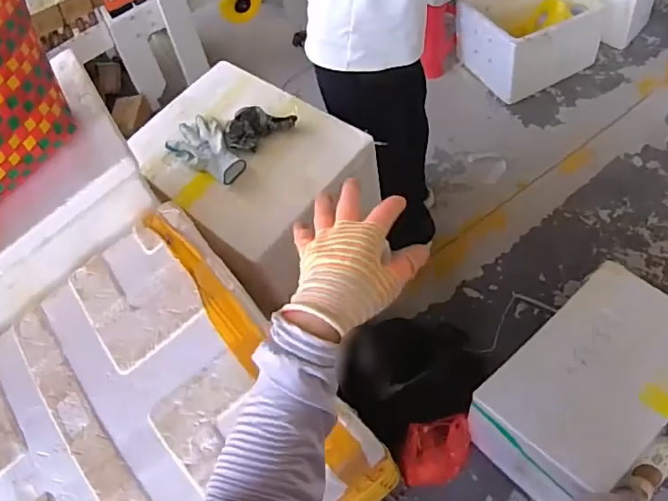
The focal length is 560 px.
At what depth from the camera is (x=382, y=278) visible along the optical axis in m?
0.449

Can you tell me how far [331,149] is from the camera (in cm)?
115.6

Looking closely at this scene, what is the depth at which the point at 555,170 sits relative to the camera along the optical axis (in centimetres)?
186.8

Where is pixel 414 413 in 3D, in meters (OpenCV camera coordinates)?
(0.184, 0.405, 1.332)

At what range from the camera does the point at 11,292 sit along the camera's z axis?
0.716 meters

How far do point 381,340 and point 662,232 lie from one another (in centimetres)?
101.5

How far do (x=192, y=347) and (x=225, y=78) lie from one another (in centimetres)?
80.8

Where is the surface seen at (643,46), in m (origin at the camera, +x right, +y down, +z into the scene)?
(1.380, -0.892, 2.118)

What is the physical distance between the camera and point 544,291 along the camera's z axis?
1644 mm

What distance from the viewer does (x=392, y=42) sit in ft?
3.446

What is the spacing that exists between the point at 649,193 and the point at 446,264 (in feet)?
2.609

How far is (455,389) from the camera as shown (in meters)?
1.392

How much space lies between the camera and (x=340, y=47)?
3.547 ft

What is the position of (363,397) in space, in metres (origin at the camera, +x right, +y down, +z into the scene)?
(0.064, 0.365, 1.366)

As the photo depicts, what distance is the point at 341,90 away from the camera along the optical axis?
121.3cm
